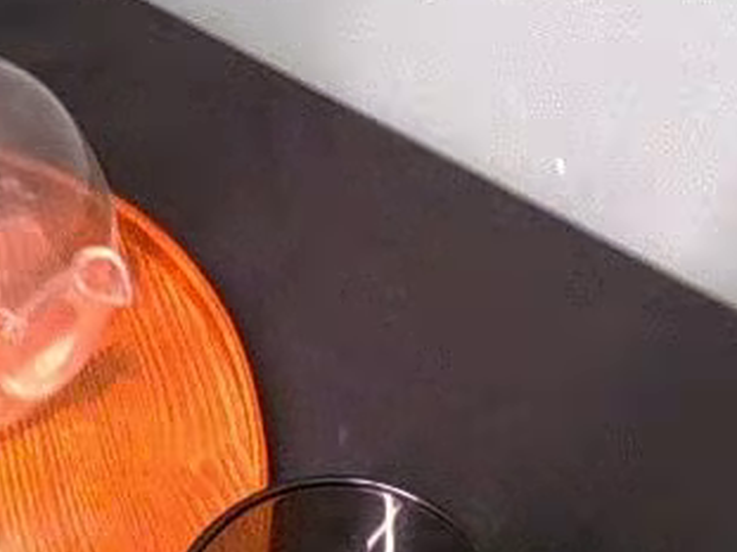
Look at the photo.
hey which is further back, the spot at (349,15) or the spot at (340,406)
the spot at (349,15)

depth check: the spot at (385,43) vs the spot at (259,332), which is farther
the spot at (385,43)

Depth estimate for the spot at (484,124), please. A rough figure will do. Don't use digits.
fifteen inches

